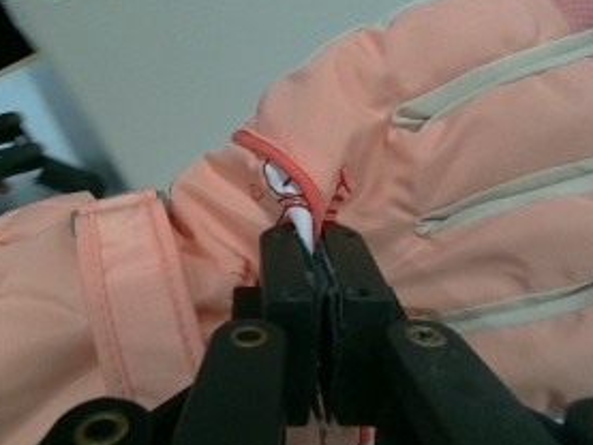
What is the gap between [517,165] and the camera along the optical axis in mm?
132

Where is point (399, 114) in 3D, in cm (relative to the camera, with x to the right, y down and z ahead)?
(3.0, -3.2, 14.1)

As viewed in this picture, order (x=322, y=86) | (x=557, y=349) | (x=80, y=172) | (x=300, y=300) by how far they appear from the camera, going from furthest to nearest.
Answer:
1. (x=80, y=172)
2. (x=322, y=86)
3. (x=557, y=349)
4. (x=300, y=300)

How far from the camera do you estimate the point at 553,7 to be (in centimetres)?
14.4

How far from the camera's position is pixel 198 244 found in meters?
0.141

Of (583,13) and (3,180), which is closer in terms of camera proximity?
(583,13)

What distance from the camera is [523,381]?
11.6cm

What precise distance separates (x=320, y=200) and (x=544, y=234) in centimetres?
5.8

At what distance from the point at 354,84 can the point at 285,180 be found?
0.040m

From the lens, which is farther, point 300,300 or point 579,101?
point 579,101

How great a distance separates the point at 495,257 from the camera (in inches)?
5.04

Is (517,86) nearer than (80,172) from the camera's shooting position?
Yes

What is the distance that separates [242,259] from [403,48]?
0.080 m

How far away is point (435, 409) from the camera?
0.057 m

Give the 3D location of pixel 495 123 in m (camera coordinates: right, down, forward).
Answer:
(0.054, -0.027, 0.132)

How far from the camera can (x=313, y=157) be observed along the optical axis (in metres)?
0.129

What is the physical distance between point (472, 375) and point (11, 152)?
277 mm

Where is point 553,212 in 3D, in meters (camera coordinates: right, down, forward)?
(0.067, -0.002, 0.125)

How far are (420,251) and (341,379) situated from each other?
6.3 cm

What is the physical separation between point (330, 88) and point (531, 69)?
58 millimetres

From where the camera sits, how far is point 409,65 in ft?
0.464

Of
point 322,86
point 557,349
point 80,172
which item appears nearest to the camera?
point 557,349

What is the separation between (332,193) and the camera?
5.20 inches
